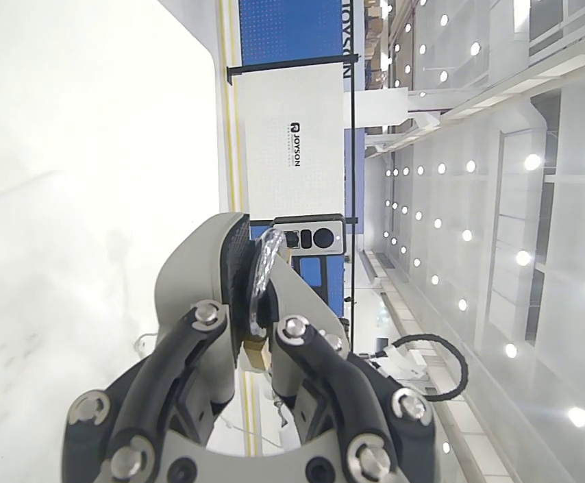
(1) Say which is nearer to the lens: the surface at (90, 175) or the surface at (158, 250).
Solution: The surface at (90, 175).
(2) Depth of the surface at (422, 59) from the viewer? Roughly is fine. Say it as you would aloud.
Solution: Eight hundred eighty-three centimetres.
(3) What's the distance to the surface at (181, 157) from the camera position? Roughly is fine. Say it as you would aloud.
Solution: Fifty centimetres.
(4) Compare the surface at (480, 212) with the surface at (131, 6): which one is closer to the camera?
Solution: The surface at (131, 6).
